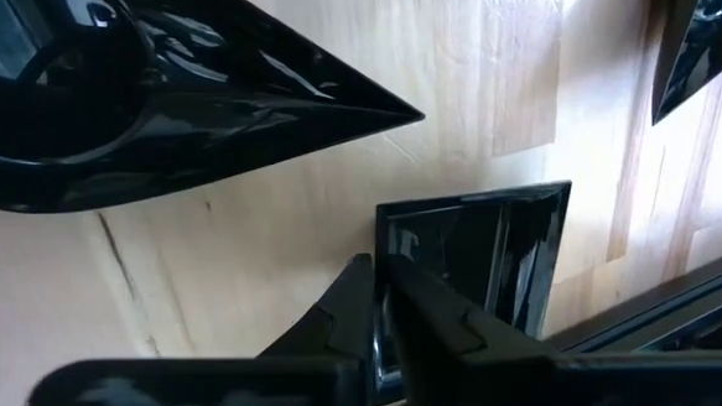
3D distance between the spot at pixel (387, 248) and the spot at pixel (544, 118): 6 centimetres
viewer distance to the spot at pixel (544, 118): 13 centimetres
further back: the spot at pixel (188, 296) or the spot at pixel (477, 145): the spot at pixel (477, 145)
the spot at pixel (178, 45) z distance from camera: 7 centimetres
the spot at pixel (716, 339) or the spot at pixel (332, 161) farther away: the spot at pixel (716, 339)
camera range to the spot at pixel (387, 248): 12 centimetres
direct distance the spot at pixel (332, 161)–the spot at pixel (188, 296): 5 centimetres
